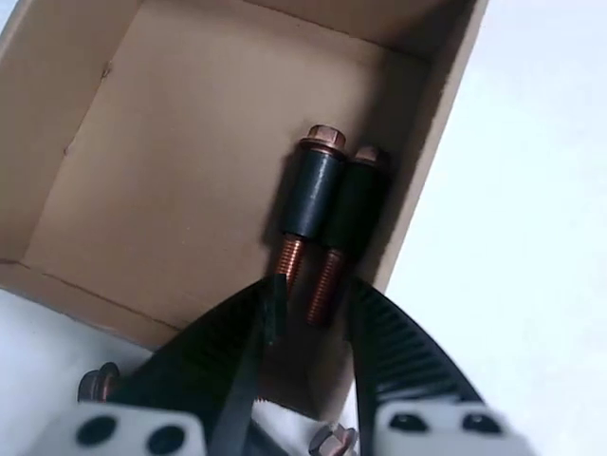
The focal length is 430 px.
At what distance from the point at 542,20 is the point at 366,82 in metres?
0.091

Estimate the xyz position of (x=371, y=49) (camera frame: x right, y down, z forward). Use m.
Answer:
(0.028, -0.084, 0.203)

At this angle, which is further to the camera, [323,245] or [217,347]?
[323,245]

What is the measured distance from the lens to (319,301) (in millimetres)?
174

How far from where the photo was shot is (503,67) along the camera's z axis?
7.97 inches

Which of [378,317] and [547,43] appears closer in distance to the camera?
[378,317]

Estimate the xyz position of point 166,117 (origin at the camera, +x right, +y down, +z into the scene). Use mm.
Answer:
(-68, -52, 201)

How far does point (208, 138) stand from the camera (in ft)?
0.652

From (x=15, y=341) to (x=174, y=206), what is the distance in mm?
85

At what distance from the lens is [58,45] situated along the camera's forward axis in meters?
0.178

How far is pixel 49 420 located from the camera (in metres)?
0.172

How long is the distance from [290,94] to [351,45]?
0.037 m

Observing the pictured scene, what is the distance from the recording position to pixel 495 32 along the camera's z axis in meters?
0.205

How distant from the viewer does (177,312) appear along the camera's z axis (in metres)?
0.182

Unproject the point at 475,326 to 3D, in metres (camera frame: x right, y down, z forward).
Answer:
(0.070, 0.042, 0.183)

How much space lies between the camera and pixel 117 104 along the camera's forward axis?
203mm

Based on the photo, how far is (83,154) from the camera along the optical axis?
199 millimetres

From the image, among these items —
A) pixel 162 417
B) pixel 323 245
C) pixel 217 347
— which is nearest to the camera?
pixel 162 417

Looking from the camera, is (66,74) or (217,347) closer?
(217,347)

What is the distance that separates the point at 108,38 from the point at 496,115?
0.184 m

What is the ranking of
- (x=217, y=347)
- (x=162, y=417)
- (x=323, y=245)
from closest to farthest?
(x=162, y=417), (x=217, y=347), (x=323, y=245)

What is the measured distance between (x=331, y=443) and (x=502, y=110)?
0.162m
